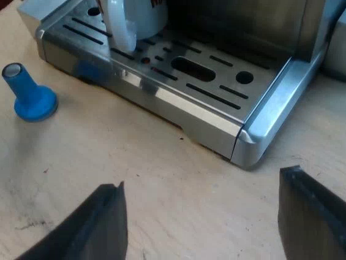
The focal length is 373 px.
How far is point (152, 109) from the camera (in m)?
0.429
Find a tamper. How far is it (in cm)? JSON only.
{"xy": [28, 94], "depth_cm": 43.8}
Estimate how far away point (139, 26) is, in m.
0.431
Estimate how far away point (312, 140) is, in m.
0.419
